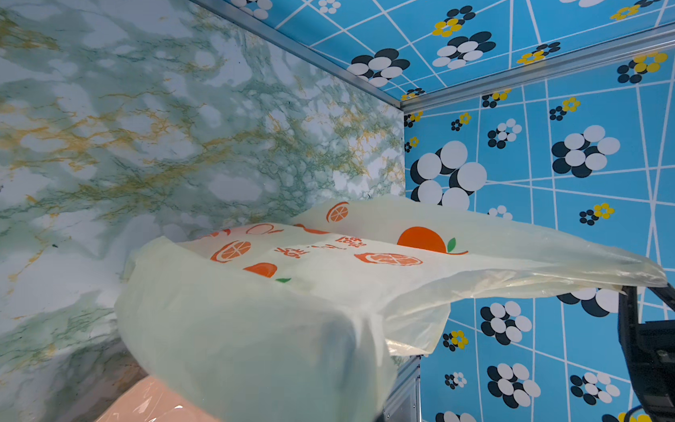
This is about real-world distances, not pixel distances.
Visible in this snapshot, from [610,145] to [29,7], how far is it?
95.2 centimetres

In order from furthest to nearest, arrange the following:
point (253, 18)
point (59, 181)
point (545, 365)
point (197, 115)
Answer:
1. point (545, 365)
2. point (253, 18)
3. point (197, 115)
4. point (59, 181)

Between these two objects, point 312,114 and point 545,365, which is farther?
point 545,365

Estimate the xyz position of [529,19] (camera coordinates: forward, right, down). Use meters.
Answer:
(0.478, 0.360, -0.335)

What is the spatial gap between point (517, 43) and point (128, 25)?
69.0cm

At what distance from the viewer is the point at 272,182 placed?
1.563 ft

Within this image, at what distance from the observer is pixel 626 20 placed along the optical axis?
479 mm

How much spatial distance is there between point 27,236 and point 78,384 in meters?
0.151

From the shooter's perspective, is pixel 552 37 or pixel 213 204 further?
pixel 552 37

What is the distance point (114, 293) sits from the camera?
0.315m

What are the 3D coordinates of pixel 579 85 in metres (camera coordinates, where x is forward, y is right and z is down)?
(0.599, 0.556, -0.271)

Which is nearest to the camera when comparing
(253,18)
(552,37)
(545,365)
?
(253,18)

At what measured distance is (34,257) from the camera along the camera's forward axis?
0.872 ft

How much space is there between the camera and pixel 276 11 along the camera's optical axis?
17.49 inches

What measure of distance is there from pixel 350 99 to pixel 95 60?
1.575 ft

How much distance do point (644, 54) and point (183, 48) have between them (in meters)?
0.868

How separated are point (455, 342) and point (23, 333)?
87.8 cm

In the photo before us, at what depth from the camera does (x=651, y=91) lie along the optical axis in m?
0.529

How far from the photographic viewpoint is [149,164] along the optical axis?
333 millimetres

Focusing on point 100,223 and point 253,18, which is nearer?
point 100,223

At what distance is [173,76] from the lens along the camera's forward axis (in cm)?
34.9

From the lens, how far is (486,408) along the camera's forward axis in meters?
0.774

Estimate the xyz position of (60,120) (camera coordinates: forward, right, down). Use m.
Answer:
(0.272, -0.285, -0.087)
